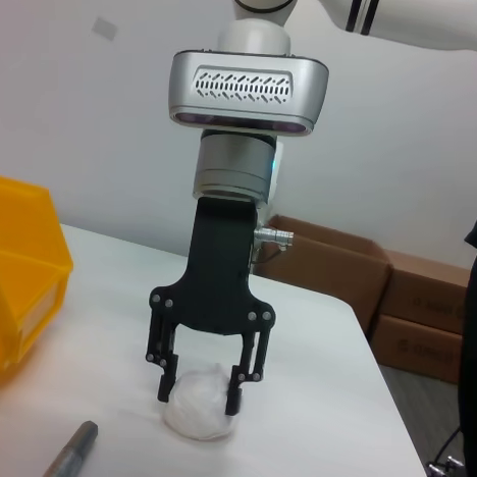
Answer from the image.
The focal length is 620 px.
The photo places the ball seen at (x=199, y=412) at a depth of 43.8 centimeters.
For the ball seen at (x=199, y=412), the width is 4.5 centimeters.
